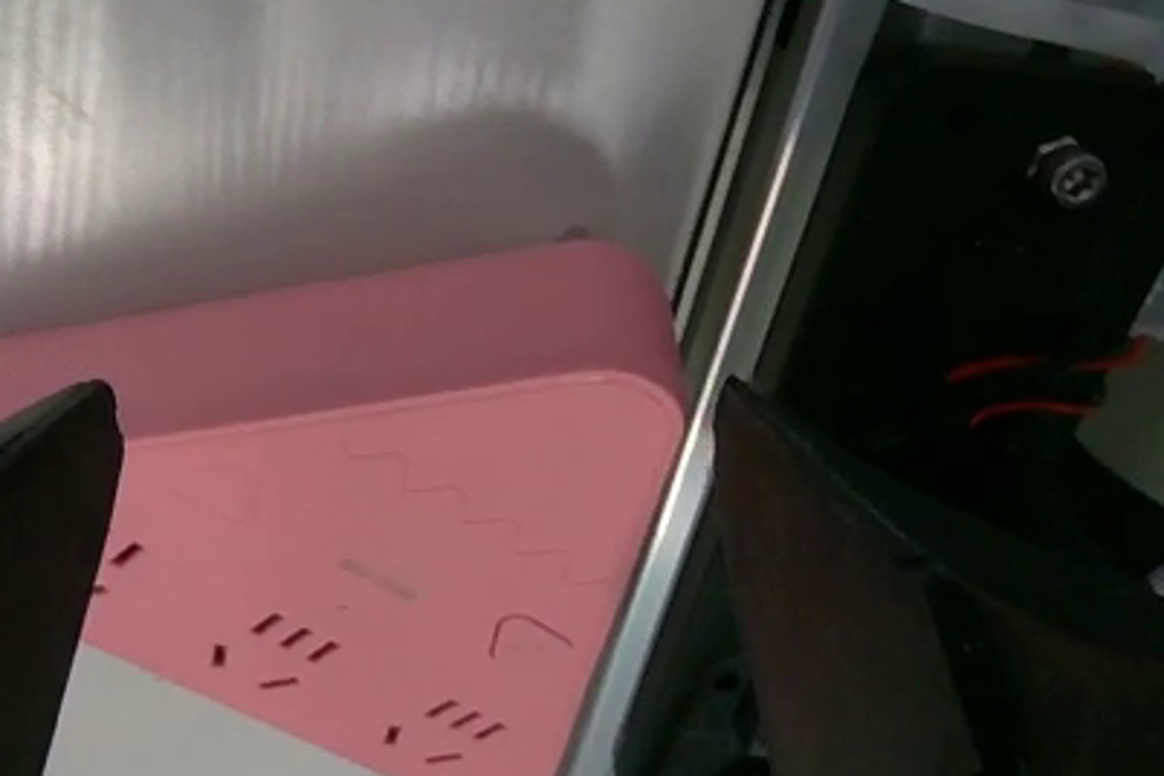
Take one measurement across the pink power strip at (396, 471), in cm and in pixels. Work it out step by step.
Real size ≈ 11.2 cm
Endpoints: (33, 334), (634, 562)
Size in the image = √((634 - 33)² + (562 - 334)²) = 643 px
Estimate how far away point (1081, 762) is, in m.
0.061
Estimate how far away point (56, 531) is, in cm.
12.8
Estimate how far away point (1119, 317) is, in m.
0.222
